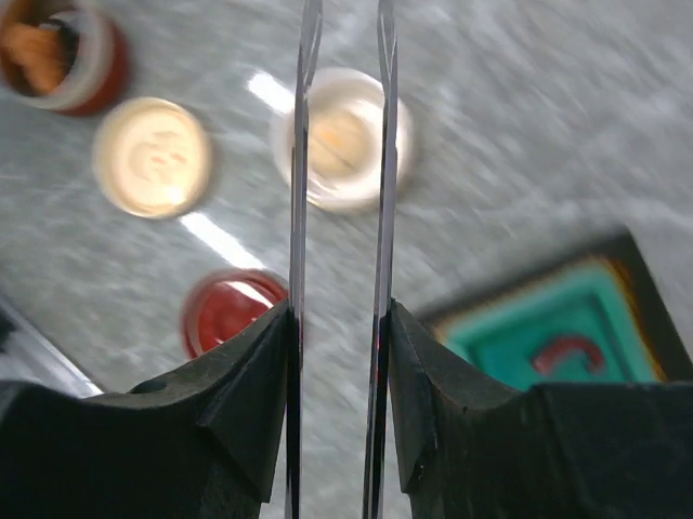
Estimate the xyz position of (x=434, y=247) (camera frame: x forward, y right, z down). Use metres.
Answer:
(0.398, 0.075, -0.010)

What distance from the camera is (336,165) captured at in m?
0.37

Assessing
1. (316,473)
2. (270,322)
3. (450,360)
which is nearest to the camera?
(450,360)

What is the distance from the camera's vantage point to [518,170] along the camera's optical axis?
15.15 inches

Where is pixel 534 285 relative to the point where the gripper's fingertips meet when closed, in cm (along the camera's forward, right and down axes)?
(22.1, 16.2, 0.7)

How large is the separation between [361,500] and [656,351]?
0.30 meters

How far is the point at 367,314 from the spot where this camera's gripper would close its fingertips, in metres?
0.26

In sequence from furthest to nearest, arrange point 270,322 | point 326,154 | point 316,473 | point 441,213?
point 316,473
point 441,213
point 326,154
point 270,322

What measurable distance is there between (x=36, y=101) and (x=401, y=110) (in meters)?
0.35

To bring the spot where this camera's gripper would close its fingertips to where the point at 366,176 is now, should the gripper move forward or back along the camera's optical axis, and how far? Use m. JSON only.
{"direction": "forward", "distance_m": 0.226}

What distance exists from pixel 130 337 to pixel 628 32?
55.9 centimetres

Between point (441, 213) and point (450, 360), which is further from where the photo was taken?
point (441, 213)

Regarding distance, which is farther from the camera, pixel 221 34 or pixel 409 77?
pixel 221 34

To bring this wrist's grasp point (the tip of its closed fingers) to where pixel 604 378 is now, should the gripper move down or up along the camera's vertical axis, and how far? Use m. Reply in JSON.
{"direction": "down", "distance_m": 0.088}

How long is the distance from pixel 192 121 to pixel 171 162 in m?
0.05

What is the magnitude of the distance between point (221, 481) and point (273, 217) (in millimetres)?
360

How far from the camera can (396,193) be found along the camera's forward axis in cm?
40.1

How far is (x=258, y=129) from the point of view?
42.0cm

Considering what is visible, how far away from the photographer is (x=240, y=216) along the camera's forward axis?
16.73 inches

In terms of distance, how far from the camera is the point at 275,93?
0.42 metres

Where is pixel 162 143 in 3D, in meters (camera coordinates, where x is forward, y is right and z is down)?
(0.428, -0.193, -0.115)

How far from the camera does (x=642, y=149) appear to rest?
0.37 m

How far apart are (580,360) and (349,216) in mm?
244

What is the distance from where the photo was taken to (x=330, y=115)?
14.54 inches

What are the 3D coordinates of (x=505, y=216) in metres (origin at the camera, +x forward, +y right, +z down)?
(0.388, 0.137, -0.037)

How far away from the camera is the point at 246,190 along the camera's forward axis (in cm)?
42.3

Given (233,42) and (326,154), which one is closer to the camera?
(326,154)
